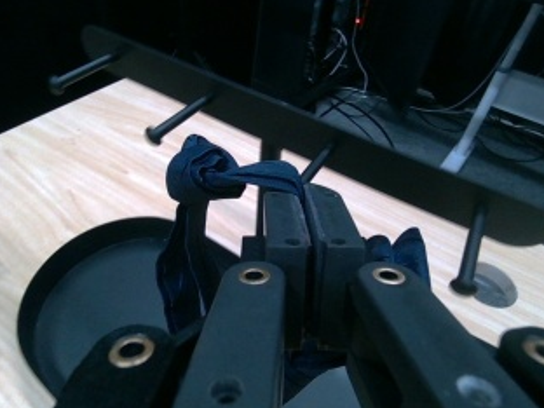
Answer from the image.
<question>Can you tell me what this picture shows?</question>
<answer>A black robotic gripper holds a knotted strip of dark blue fabric near a black rack with pegs, above a light wood table.</answer>
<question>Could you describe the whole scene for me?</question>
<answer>A black gripper pinches a knotted piece of dark blue cloth in front of a long black bar with several pegs sticking out. Below it is a light wood-grain tabletop with a round, dark, shallow dish or base on the left. Behind the table, the background is dark, with loose cables and a small red light.</answer>
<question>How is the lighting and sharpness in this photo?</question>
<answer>The tabletop is fairly bright while the background is dark, and the image looks a little soft and grainy.</answer>
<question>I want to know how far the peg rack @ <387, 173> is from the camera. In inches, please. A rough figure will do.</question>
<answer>6</answer>
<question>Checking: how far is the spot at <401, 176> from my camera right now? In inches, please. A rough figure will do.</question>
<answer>6</answer>
